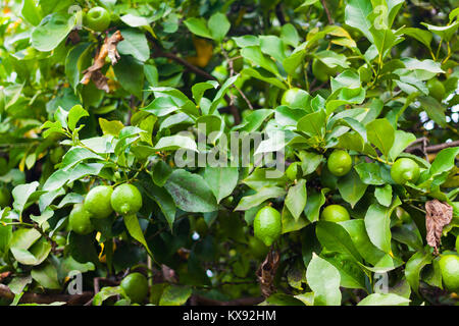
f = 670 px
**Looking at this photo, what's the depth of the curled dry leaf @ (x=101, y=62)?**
50.9 inches

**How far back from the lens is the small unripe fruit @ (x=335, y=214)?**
43.9 inches

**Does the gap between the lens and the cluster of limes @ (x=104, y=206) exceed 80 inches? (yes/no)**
No

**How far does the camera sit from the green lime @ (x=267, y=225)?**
43.3 inches

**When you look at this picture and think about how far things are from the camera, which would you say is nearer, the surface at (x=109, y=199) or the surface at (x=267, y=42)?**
The surface at (x=109, y=199)

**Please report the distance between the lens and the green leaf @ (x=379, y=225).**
41.8 inches

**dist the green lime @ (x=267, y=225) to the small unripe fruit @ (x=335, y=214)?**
4.5 inches

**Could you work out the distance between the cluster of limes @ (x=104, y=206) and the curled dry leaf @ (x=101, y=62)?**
13.3 inches

